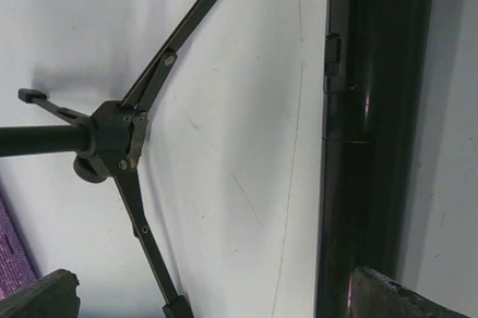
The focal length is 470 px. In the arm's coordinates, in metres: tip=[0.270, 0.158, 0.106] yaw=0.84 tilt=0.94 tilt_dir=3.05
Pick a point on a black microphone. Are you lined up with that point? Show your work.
Black microphone: at (367, 145)
Where the gripper would land if lowered straight down: (313, 241)
Error right in the picture ≈ 0.023 m
Error up in the picture ≈ 0.041 m
Picture right, in the arm's axes = (cos(yaw), sin(yaw)) = (cos(0.84), sin(0.84)) = (0.667, 0.745)
Picture up, in the arm's axes = (-sin(yaw), cos(yaw)) = (-0.745, 0.667)
Move = error right * picture right + error up * picture up = 0.023 * (0.667, 0.745) + 0.041 * (-0.745, 0.667) = (-0.015, 0.044) m
New position = tip + move = (0.270, 0.158) + (-0.015, 0.044) = (0.255, 0.202) m
Length of the move = sqrt((-0.015)^2 + 0.044^2) = 0.046 m
Lined up (within 0.02 m)? 0.046 >= 0.02, so no
